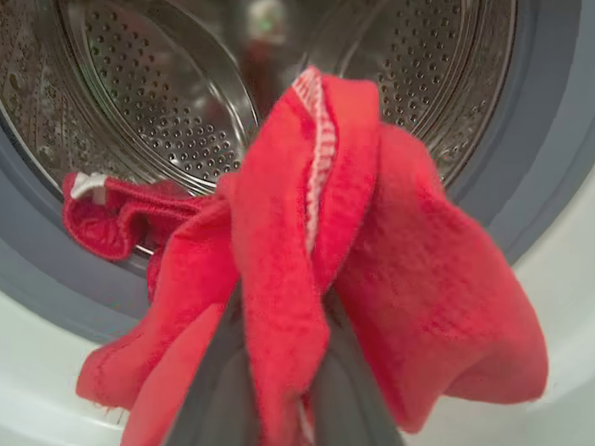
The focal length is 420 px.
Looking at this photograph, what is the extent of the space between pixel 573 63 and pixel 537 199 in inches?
2.22

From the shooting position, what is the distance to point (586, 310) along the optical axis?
21.0cm

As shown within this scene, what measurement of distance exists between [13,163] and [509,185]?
260 mm

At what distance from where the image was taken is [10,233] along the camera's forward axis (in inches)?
8.17

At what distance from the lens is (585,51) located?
0.488ft

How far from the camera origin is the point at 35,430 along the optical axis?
0.246 meters

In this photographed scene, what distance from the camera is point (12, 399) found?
242mm

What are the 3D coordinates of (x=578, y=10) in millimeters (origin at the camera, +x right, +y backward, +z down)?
(100, -143, -75)

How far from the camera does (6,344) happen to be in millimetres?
226

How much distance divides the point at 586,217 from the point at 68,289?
256 millimetres

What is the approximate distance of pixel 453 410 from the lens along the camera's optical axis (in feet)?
0.769

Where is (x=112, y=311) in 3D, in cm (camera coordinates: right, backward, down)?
(-10.2, -22.8, 5.0)

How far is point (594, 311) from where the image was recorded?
209mm

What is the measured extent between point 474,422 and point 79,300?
0.223 meters

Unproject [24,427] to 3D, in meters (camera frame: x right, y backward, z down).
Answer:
(-0.163, -0.244, 0.123)

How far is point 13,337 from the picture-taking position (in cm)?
22.4
